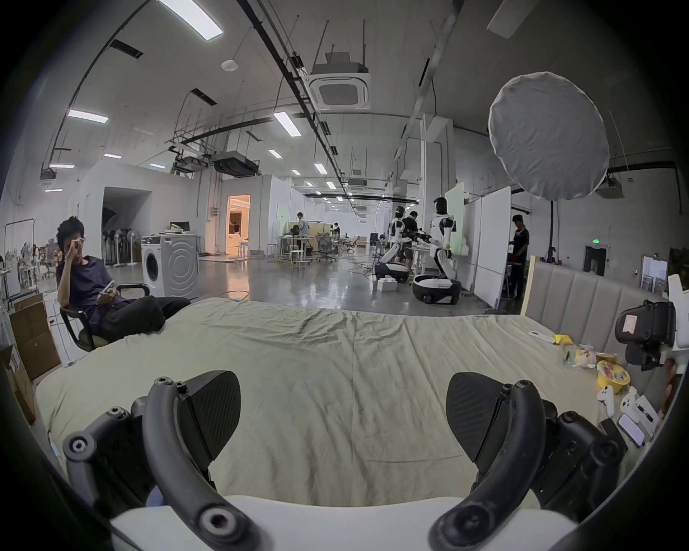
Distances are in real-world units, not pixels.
The direct distance between the spot at pixel <284, 231> and the spot at pixel <213, 234> works out to 262 cm.
When the spot at pixel <314, 227> and the spot at pixel <190, 316> are compared by camera distance, the farther is the spot at pixel <314, 227>.
Looking through the camera, the spot at pixel <213, 234> is about 615 cm away.
The spot at pixel <334, 429> lies at roughly 33 cm from the camera.
Straight-line distance, the spot at pixel <314, 227> to the spot at pixel <178, 238>: 496 cm.
Judging by eye, the spot at pixel <387, 390> is 46 cm from the camera.
The spot at pixel <178, 238> has a depth from the camera of 180 cm.
The camera sees the spot at pixel <284, 231> at a depth of 714 cm.
